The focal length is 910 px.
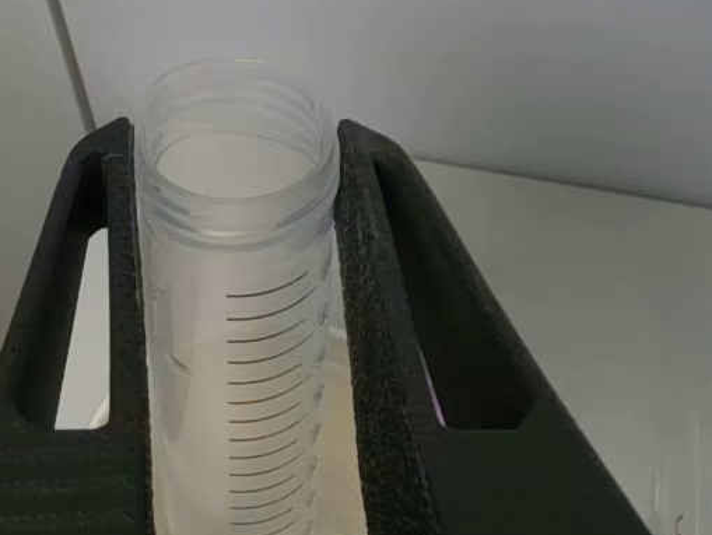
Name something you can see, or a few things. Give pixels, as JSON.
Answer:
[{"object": "empty graduated tube", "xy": [238, 314]}]

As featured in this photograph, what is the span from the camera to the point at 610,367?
0.318 meters

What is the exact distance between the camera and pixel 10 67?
0.384 metres

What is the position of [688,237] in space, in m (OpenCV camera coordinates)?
(0.113, -0.012, 0.346)

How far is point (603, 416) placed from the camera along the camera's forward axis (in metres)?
0.309

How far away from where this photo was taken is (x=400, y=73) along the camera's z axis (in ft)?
1.088

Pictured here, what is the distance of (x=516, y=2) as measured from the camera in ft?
0.967

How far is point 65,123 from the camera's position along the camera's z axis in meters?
0.408

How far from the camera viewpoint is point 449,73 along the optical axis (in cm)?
32.7

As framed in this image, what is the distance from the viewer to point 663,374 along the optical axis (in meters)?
0.316

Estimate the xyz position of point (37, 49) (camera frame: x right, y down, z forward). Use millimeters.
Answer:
(-138, -94, 370)
